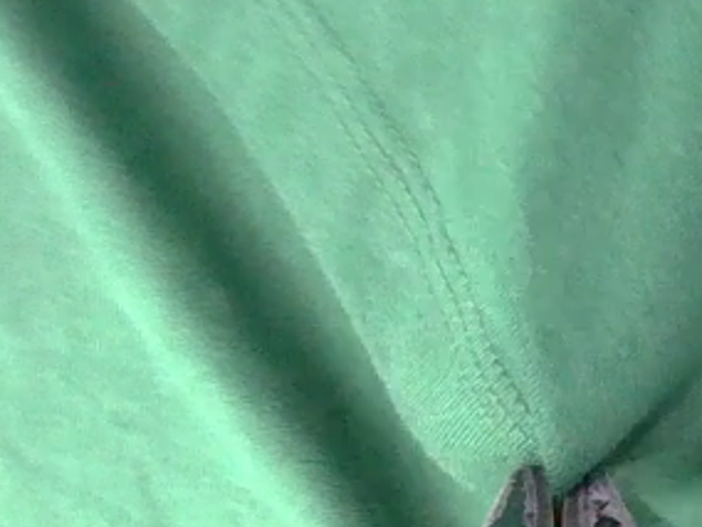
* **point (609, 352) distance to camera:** 15 centimetres
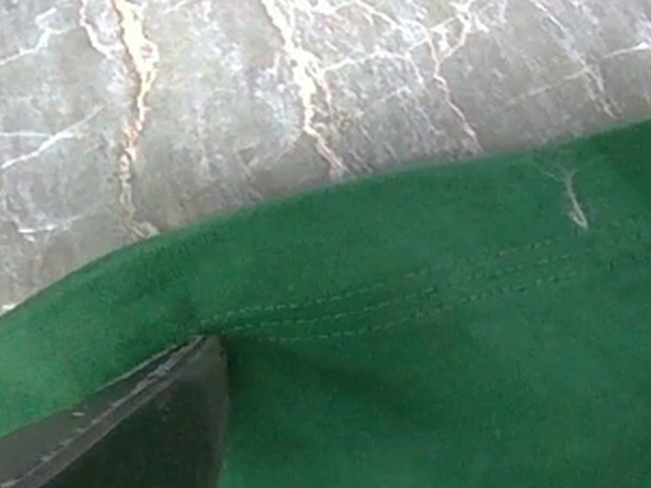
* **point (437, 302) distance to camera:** 15 centimetres
